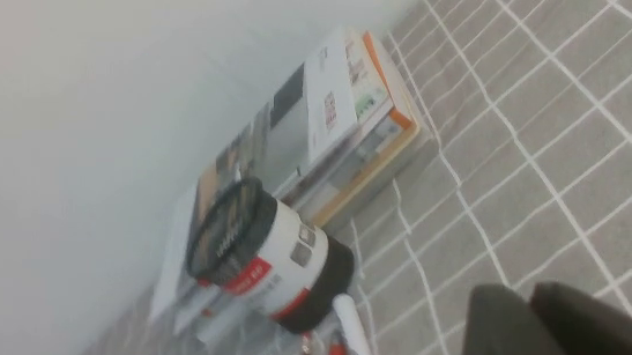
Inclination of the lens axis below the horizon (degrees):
22
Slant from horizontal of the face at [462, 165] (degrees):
0
